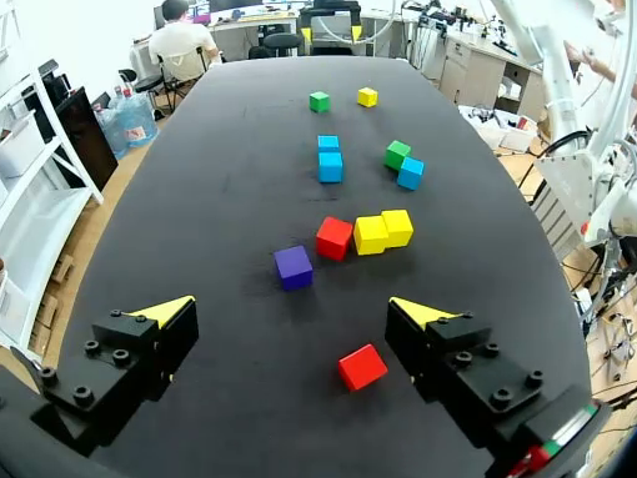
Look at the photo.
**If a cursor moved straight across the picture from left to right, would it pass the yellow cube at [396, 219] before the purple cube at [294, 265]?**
no

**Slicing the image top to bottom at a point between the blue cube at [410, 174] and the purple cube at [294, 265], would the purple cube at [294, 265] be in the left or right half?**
left

